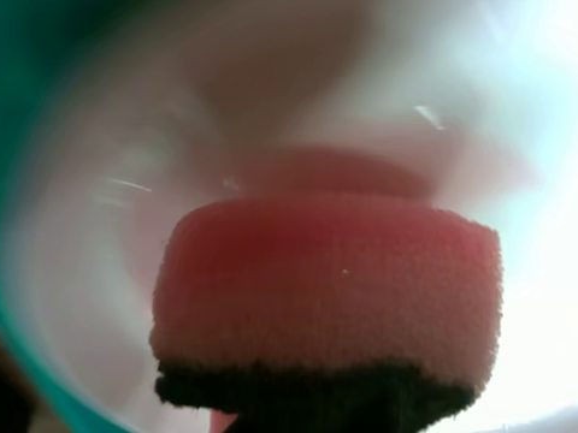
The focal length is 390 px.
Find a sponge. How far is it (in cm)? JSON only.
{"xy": [328, 300], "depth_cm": 6.3}
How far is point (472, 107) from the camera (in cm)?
6.7
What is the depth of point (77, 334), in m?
0.108
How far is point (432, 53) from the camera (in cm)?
6.1
